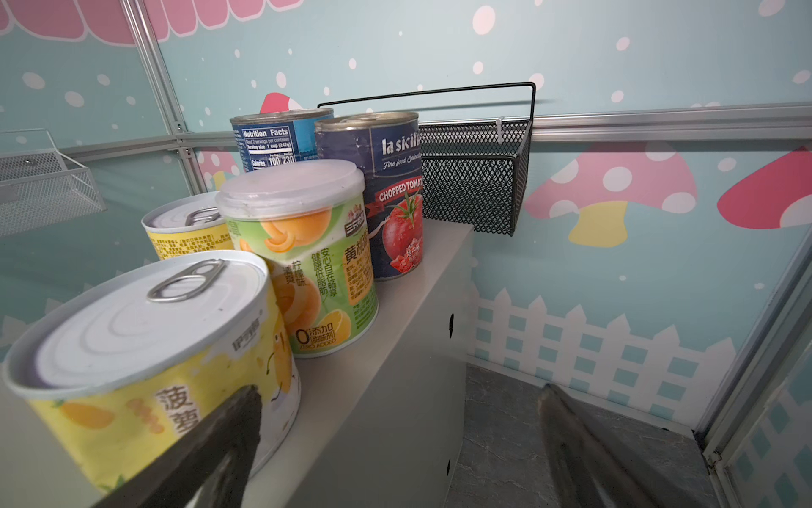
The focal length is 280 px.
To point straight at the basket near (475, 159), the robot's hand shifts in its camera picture up.
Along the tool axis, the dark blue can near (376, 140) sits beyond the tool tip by 12.3 cm.
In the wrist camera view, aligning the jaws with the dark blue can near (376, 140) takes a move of 1.2 cm to the left and 6.1 cm up.
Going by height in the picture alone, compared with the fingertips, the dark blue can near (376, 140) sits higher.
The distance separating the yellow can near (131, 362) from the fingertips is 7.8 cm.
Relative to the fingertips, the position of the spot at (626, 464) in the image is lower.
